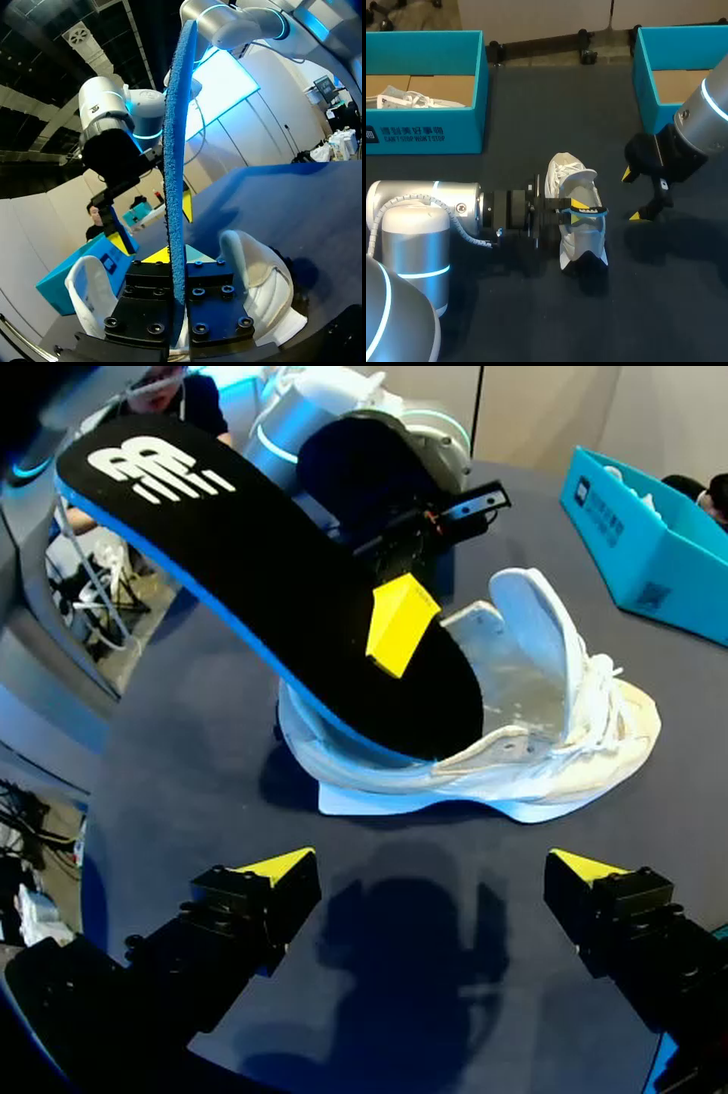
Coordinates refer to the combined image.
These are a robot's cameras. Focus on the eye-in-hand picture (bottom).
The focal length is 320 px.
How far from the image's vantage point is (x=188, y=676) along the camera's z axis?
0.328 m

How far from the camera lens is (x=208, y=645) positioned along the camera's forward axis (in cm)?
34.4

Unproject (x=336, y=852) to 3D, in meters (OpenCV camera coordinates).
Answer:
(-0.024, 0.090, 0.227)

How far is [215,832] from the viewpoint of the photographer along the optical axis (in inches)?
9.71

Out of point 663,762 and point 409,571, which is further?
point 663,762

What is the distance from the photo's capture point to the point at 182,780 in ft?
0.895

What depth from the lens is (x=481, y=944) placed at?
179mm

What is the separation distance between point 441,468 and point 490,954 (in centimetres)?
33.0

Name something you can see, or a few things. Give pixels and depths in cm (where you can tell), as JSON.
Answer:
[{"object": "black insole", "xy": [254, 571], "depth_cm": 8.5}, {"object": "white shoe", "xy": [572, 732]}]

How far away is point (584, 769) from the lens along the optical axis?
6.69 inches

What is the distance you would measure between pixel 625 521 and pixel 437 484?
1.075ft

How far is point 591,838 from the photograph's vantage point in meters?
0.195

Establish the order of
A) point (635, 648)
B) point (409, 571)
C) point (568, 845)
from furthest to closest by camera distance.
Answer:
point (635, 648) → point (568, 845) → point (409, 571)

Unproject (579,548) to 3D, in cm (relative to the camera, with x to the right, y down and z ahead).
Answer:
(32.0, -29.6, 35.7)

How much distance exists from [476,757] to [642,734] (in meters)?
0.144

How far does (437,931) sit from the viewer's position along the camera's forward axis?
19.0 cm

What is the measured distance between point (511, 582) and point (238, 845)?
10.30 inches
